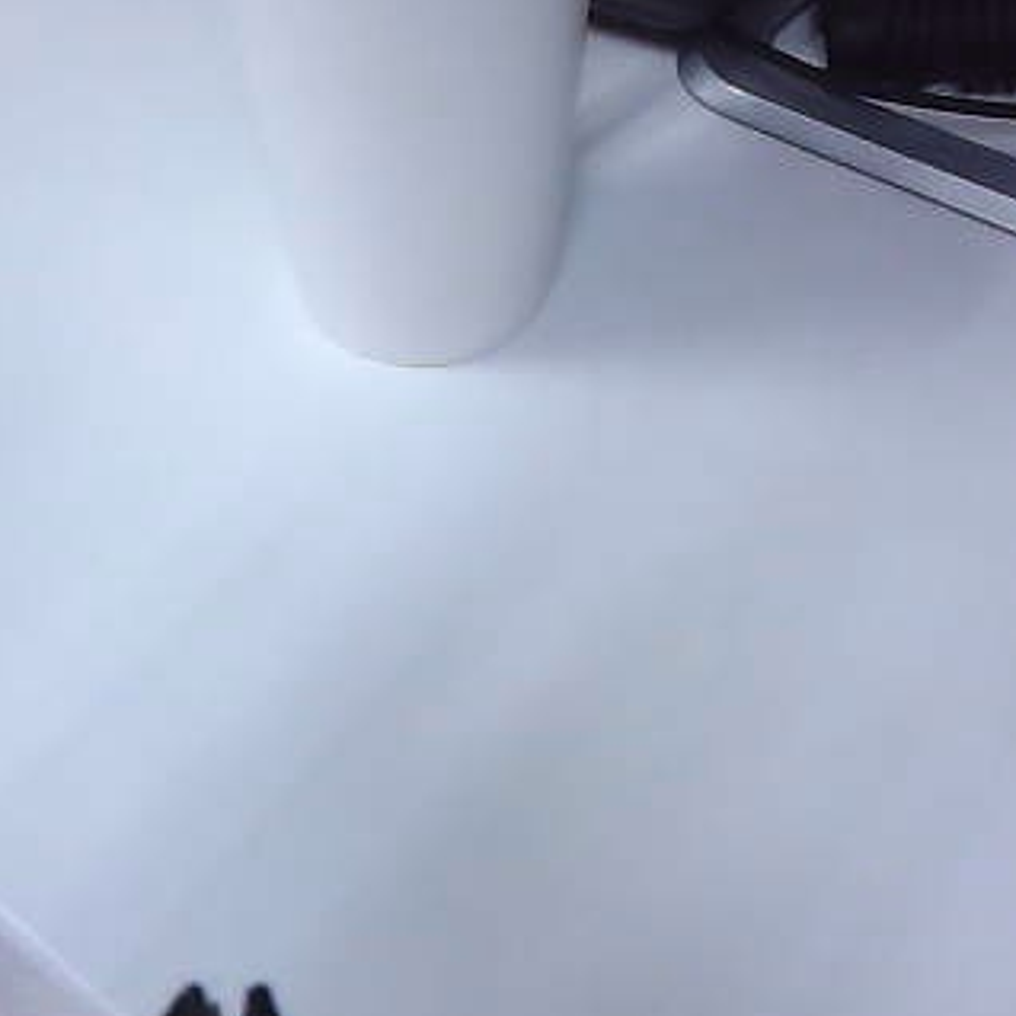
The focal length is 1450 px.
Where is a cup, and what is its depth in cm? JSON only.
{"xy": [404, 11], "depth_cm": 28.9}
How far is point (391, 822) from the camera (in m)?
0.289
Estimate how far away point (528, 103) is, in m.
0.316
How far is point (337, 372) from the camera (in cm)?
37.1
